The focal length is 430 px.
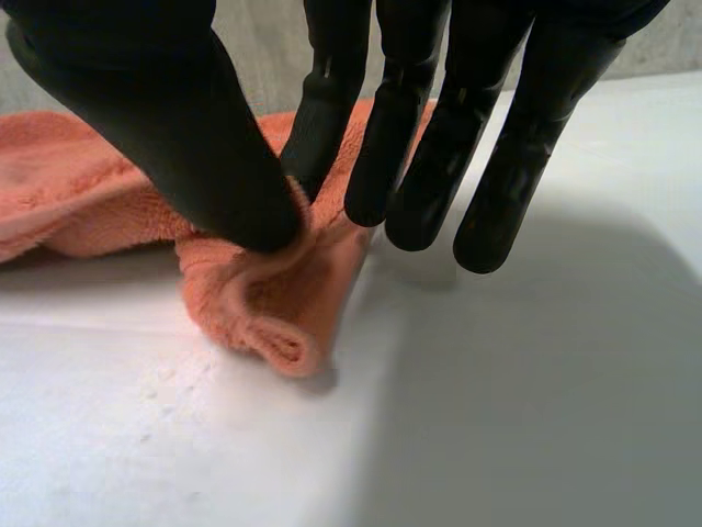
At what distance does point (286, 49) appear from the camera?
1.976 ft

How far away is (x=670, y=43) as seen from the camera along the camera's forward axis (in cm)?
48.3

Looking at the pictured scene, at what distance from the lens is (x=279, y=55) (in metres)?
0.608

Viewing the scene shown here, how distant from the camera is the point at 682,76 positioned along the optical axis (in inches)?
18.72

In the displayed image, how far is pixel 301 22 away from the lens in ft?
1.908

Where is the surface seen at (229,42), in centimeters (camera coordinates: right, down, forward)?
(-16.9, -31.4, 62.0)

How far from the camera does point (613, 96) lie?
0.465 m

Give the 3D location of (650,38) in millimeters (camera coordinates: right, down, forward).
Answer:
(345, -251, 487)

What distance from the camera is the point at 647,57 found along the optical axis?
49.5cm

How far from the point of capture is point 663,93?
1.465 feet

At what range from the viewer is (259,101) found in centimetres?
64.7

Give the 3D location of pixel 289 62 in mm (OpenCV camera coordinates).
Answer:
(-82, -280, 608)
